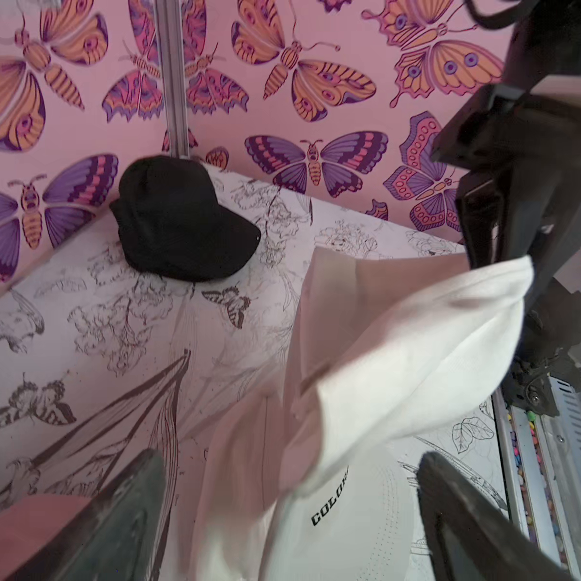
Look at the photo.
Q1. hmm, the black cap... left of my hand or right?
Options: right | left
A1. left

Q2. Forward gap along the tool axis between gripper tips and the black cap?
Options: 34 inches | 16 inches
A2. 16 inches

